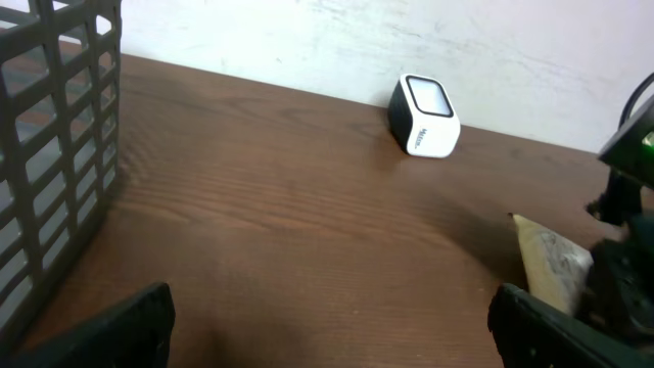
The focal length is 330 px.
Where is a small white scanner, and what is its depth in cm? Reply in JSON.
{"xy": [423, 121], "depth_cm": 48.3}
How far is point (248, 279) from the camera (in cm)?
27.3
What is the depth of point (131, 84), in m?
0.46
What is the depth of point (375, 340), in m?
0.26
